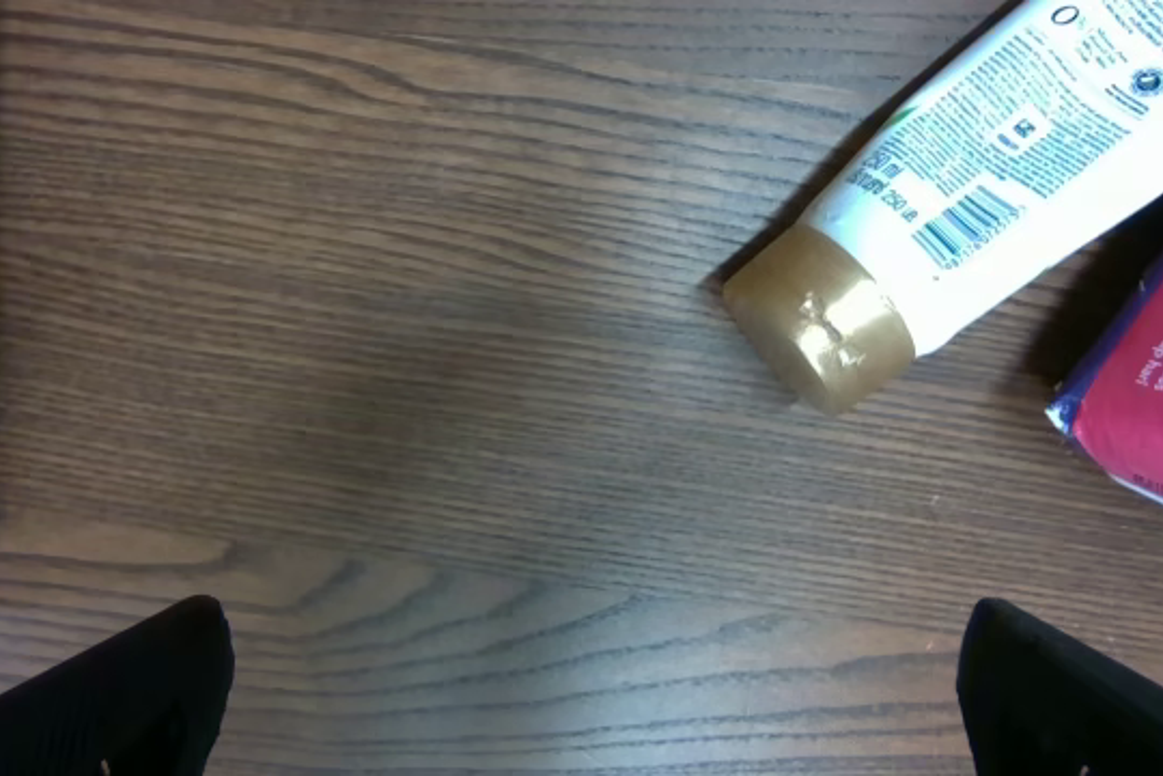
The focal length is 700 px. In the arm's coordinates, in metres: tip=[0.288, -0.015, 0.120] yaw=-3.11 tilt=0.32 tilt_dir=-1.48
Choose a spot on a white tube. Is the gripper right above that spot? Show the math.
White tube: pixel (1105, 89)
Spot straight below the gripper: (588, 442)
Offset right in the picture ≈ 0.126 m
Offset up in the picture ≈ 0.099 m
Picture right, in the arm's axes = (cos(yaw), sin(yaw)) = (cos(-3.11), sin(-3.11)) = (-1.000, -0.032)
Picture up, in the arm's axes = (-sin(yaw), cos(yaw)) = (0.032, -1.000)
Move = offset right × picture right + offset up × picture up = 0.126 × (-1.000, -0.032) + 0.099 × (0.032, -1.000) = (-0.123, -0.103) m
New position = tip + move = (0.288, -0.015) + (-0.123, -0.103) = (0.165, -0.118) m
Distance to move = √((-0.123)² + (-0.103)²) = 0.160 m
Lined up (within 0.02 m)? 0.160 ≥ 0.02, so no
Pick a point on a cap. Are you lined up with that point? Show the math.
Cap: pixel (813, 311)
Spot straight below the gripper: (588, 442)
Offset right in the picture ≈ 0.054 m
Offset up in the picture ≈ 0.044 m
Picture right, in the arm's axes = (cos(yaw), sin(yaw)) = (cos(-3.11), sin(-3.11)) = (-1.000, -0.032)
Picture up, in the arm's axes = (-sin(yaw), cos(yaw)) = (0.032, -1.000)
Move = offset right × picture right + offset up × picture up = 0.054 × (-1.000, -0.032) + 0.044 × (0.032, -1.000) = (-0.053, -0.046) m
New position = tip + move = (0.288, -0.015) + (-0.053, -0.046) = (0.235, -0.061) m
Distance to move = √((-0.053)² + (-0.046)²) = 0.070 m
Lined up (within 0.02 m)? 0.070 ≥ 0.02, so no
